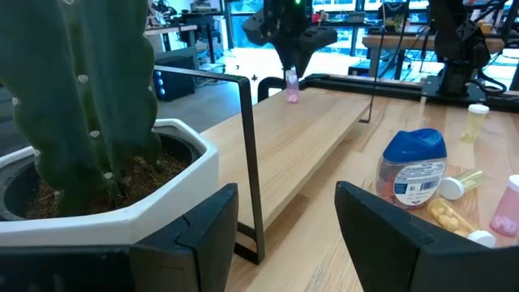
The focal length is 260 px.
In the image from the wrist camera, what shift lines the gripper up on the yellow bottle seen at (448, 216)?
Correction is 19.6 centimeters to the right and 11.4 centimeters down.

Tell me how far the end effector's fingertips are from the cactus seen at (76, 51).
Around 10.8 centimeters, I'd say.

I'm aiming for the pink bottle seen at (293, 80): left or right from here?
The pink bottle seen at (293, 80)? right.

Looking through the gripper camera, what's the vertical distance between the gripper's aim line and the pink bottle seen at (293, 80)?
You need 0.4 centimeters up.

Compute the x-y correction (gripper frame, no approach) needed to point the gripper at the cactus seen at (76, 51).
Aligning the claw with the cactus seen at (76, 51) in gripper coordinates takes 8.9 centimeters to the left and 5.6 centimeters up.

